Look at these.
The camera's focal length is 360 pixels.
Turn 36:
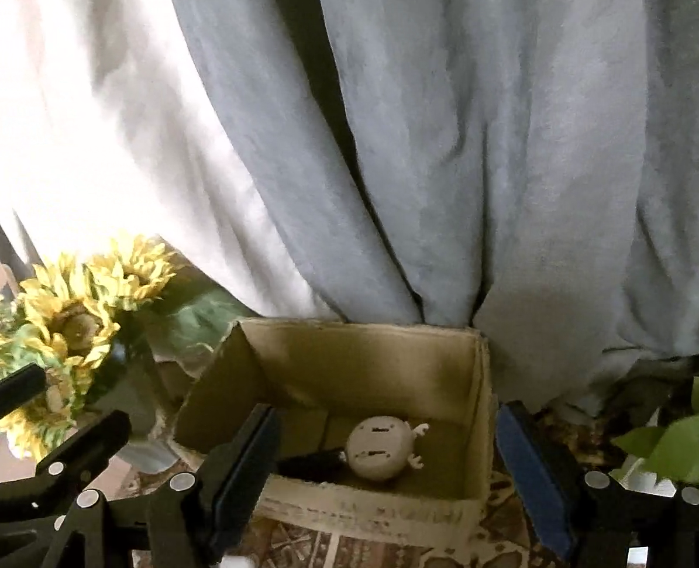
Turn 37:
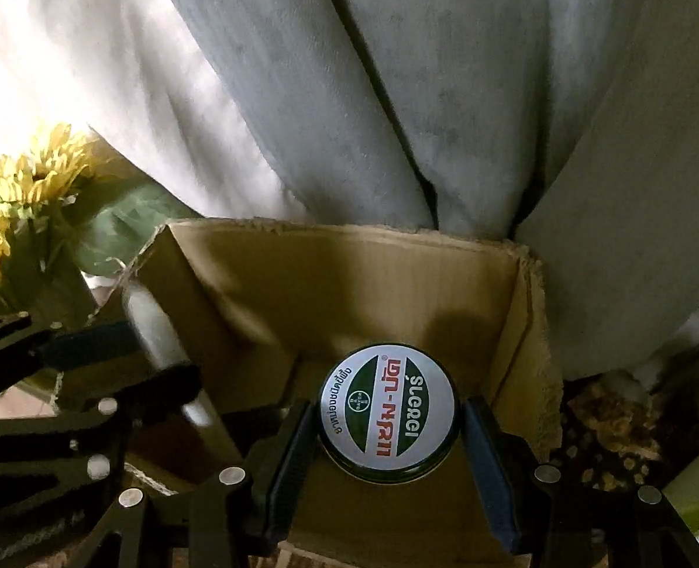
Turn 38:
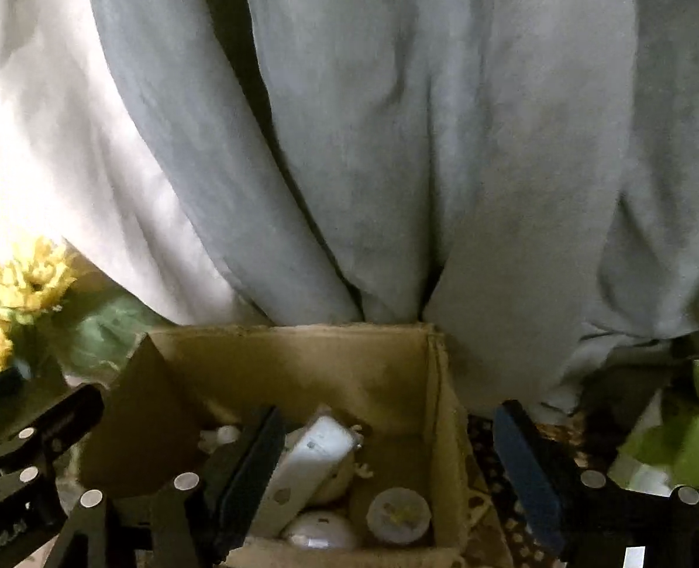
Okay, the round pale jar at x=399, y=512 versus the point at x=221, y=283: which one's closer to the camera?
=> The round pale jar at x=399, y=512
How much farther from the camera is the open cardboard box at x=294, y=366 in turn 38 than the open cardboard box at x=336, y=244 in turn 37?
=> 6.9 centimetres
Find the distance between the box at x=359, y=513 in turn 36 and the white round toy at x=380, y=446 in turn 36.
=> 11.0 centimetres
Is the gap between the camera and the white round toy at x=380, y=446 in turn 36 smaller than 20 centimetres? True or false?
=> False
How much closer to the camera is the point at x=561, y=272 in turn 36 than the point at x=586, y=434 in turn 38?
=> 7.7 centimetres
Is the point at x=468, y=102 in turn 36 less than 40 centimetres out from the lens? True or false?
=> True
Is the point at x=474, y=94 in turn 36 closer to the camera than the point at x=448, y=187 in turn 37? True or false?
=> False
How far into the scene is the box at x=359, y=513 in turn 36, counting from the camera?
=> 20.5 centimetres
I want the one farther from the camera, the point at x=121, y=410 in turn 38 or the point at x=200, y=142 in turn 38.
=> The point at x=121, y=410 in turn 38
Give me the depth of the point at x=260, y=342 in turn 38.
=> 25.1 centimetres
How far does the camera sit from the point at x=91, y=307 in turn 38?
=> 24.7 centimetres
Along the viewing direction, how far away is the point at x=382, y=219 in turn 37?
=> 17.9 centimetres
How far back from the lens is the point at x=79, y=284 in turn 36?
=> 25.5 centimetres
